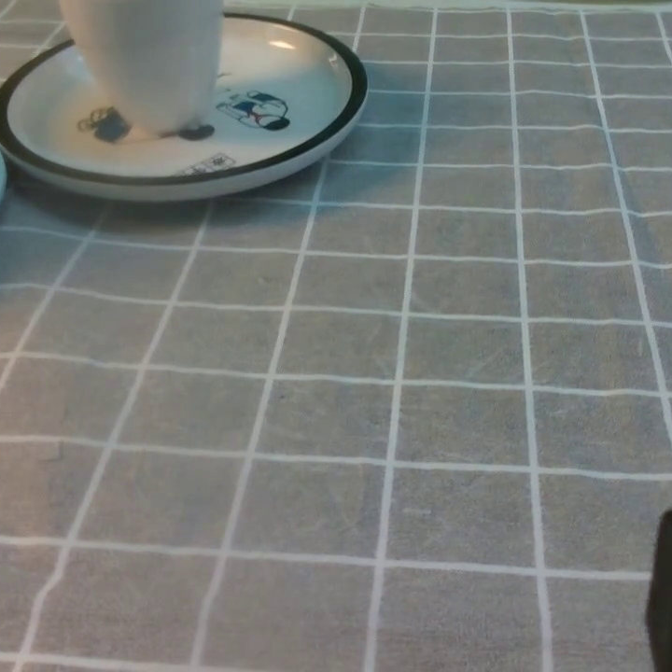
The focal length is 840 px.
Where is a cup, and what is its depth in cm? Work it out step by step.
Pixel: (147, 40)
Opposite edges: (87, 68), (218, 68)
Size in pixels = 218 - 87 = 131 px
Actual size ≈ 6.2 cm
Distance = focal length · actual size / size in pixels = 840 · 6.2 / 131 = 39.8 cm
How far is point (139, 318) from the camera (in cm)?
33.8
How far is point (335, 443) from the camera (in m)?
0.289
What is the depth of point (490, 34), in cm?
53.3
